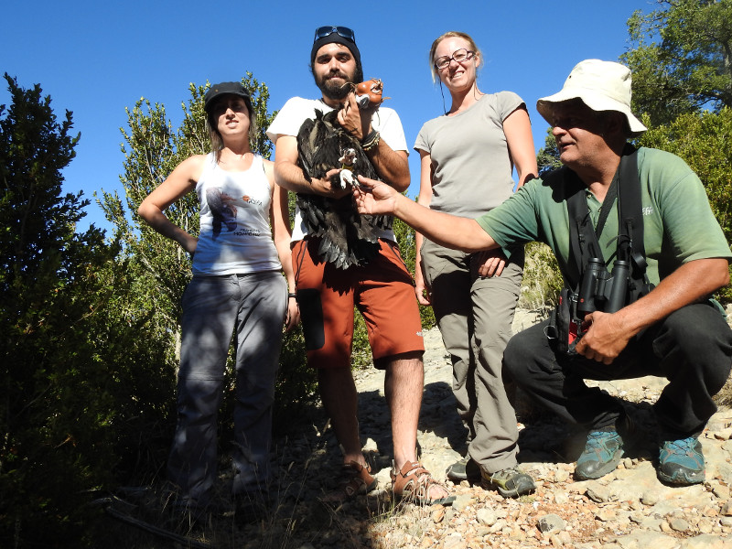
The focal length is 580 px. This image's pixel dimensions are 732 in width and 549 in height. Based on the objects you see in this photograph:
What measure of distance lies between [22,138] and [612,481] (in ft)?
10.2

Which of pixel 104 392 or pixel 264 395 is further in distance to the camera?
pixel 264 395

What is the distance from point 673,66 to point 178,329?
94.9 feet

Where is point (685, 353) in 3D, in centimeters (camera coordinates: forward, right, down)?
(260, 143, 35)

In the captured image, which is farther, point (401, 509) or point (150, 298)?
point (150, 298)

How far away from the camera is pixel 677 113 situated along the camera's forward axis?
25.8 metres

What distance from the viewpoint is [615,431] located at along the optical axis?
3062mm

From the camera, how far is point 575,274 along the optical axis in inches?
120

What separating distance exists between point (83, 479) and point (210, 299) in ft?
4.06

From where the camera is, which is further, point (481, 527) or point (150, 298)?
point (150, 298)

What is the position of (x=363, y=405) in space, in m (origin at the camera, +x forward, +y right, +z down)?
(5.20, -0.02, 1.17)

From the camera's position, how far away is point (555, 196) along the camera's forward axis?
306 centimetres

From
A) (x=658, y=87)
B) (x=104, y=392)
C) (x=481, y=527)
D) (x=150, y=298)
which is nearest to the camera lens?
(x=104, y=392)

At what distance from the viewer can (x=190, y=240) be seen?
357 cm

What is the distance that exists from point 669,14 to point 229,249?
98.3 feet

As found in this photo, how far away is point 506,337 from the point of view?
3.17m

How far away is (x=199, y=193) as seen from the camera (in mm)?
3451

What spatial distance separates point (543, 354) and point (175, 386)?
2.96 meters

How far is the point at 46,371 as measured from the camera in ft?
7.03

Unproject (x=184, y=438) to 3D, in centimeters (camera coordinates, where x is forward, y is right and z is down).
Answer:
(308, -96, 87)

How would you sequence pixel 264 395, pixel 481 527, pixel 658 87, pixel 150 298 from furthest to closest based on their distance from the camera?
pixel 658 87, pixel 150 298, pixel 264 395, pixel 481 527

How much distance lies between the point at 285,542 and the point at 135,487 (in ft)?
3.87

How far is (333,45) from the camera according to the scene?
3.22 m
